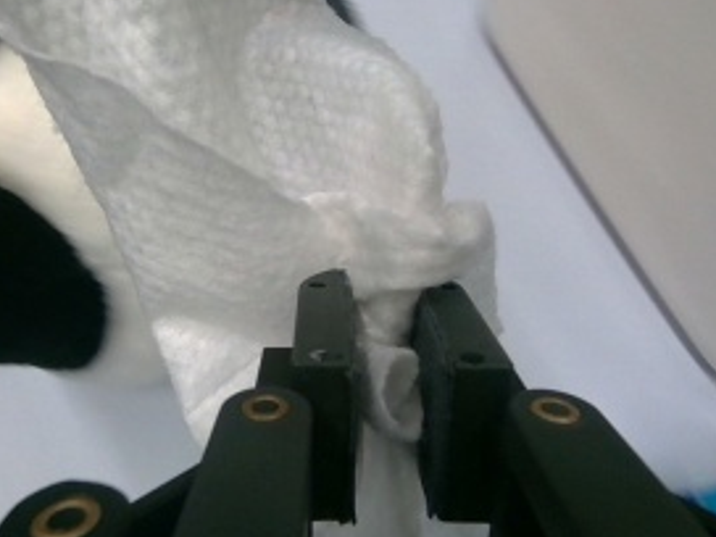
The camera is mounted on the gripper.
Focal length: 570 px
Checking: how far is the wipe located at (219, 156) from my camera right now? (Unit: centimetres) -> approx. 8.7 centimetres
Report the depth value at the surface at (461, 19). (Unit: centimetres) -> approx. 32.0 centimetres
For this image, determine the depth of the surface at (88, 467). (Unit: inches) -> approx. 8.3 inches
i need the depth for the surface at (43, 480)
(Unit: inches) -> approx. 8.1 inches
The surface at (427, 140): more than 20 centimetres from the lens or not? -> no
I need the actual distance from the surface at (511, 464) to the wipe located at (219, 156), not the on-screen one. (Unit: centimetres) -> approx. 5.9 centimetres
